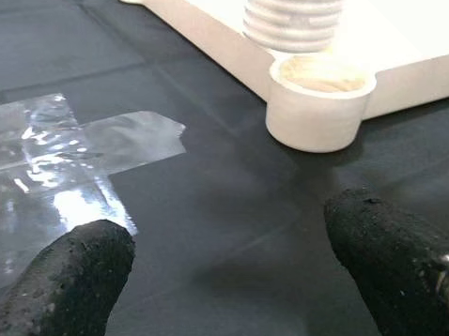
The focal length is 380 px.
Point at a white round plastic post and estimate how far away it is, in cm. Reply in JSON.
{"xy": [319, 94], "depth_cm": 19.7}
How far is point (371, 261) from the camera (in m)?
0.078
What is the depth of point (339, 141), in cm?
21.7
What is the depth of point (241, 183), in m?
0.204
